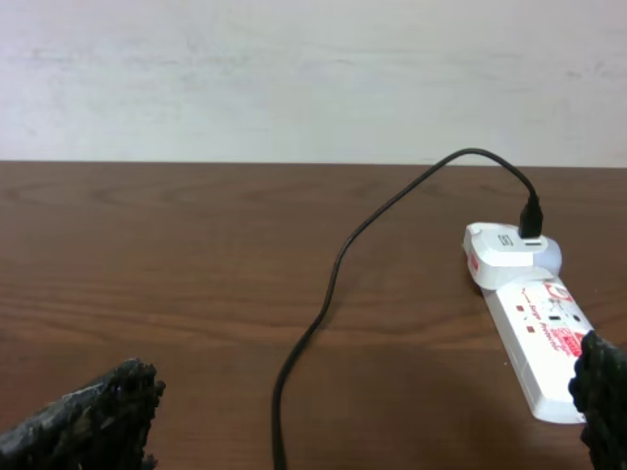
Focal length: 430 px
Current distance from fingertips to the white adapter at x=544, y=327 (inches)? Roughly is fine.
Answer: 10
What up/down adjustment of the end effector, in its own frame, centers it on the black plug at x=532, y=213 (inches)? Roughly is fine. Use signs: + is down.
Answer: +2
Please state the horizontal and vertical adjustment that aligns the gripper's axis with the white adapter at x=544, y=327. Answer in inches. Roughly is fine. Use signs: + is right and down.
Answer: (+5, +5)
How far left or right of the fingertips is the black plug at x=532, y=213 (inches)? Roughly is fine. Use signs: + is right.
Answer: +6
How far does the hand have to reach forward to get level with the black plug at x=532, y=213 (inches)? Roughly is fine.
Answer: 10
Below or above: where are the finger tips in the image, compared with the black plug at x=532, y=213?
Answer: below
